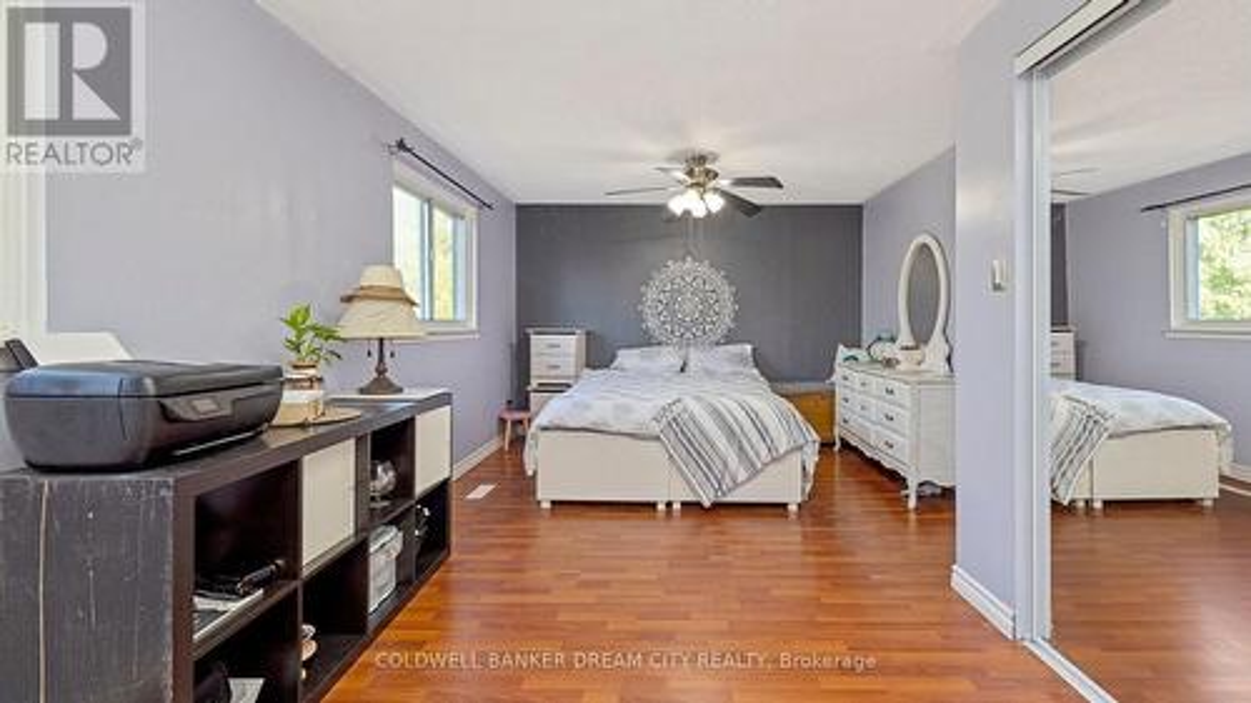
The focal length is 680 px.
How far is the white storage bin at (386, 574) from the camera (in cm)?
244.4
